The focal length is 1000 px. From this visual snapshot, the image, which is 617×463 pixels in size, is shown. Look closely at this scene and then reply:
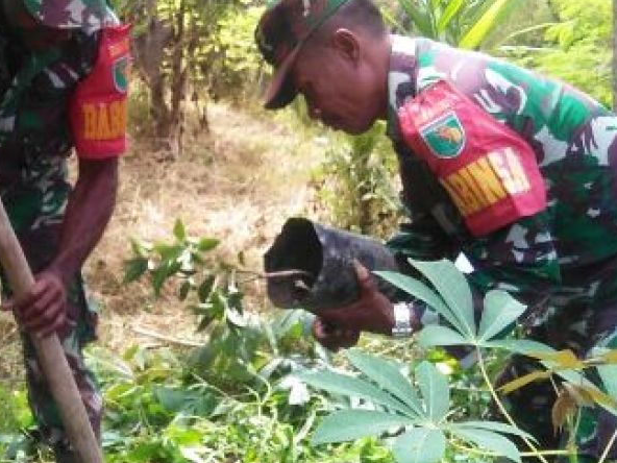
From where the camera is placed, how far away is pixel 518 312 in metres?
1.42

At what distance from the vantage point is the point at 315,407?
327 cm

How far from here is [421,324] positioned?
7.46 ft

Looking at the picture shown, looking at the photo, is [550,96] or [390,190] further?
[390,190]

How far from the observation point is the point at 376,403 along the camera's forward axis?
49.9 inches

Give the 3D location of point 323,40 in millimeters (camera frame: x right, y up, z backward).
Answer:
(30, 403, -2139)

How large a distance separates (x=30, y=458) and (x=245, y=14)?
3.99 m

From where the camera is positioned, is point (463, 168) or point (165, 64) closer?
point (463, 168)

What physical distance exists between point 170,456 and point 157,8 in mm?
3919

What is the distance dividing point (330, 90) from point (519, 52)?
12.6 ft

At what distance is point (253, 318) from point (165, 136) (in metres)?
3.01

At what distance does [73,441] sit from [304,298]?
608 mm

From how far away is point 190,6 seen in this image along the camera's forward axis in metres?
6.27

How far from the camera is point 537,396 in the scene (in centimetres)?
265

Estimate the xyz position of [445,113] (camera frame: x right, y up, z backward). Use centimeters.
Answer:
(27, 23, -200)

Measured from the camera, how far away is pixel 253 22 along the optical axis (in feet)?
20.0

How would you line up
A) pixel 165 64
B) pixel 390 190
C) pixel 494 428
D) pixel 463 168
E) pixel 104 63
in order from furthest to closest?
pixel 165 64 > pixel 390 190 > pixel 104 63 > pixel 463 168 > pixel 494 428

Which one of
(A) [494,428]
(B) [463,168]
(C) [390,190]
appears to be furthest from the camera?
(C) [390,190]

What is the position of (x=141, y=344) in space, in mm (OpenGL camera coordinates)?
(-692, -468, -4073)

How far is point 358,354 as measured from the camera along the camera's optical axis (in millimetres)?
1284

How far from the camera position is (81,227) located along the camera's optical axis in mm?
2412

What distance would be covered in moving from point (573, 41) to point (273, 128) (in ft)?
7.88
